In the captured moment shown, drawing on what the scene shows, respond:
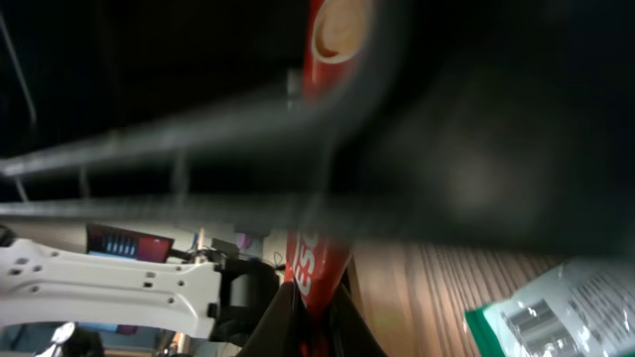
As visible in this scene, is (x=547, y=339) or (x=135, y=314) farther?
(x=135, y=314)

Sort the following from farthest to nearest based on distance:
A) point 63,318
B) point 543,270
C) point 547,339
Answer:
point 63,318, point 543,270, point 547,339

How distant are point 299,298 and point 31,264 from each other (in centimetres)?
31.9

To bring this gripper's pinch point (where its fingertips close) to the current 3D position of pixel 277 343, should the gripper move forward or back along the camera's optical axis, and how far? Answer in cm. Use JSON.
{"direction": "back", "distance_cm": 3.5}

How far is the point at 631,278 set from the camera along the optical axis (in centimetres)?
16.9

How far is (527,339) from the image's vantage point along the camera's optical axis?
202mm

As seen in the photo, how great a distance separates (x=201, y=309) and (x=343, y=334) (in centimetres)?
28.5

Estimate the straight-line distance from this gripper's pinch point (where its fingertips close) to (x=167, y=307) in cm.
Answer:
26.2

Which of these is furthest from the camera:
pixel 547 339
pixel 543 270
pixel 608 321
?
pixel 543 270

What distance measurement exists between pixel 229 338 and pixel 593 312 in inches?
10.91

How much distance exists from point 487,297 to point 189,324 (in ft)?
0.869

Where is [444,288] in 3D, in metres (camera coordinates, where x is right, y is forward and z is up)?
(0.117, 0.286, -0.099)

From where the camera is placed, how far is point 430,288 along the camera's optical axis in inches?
11.88

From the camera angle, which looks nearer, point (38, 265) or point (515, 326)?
point (515, 326)

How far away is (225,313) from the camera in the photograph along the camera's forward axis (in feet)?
1.016

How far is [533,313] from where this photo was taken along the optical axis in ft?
0.667

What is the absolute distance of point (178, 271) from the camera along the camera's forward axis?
1.064 feet

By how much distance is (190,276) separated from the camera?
32.3cm

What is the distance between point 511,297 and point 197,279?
0.900 feet

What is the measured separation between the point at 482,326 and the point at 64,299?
0.341 m

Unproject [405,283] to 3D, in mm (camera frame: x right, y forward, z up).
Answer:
(94, 331, -109)

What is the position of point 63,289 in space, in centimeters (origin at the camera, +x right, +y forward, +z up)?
(-21.9, 27.8, -9.7)

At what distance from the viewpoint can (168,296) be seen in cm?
30.5

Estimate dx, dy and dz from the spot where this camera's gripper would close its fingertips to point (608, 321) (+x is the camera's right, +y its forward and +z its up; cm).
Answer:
(15.8, 7.7, -4.3)

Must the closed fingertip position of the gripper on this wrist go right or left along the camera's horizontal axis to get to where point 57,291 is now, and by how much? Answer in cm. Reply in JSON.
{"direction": "left", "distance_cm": 22.3}

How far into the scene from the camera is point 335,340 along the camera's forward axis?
6.2 centimetres
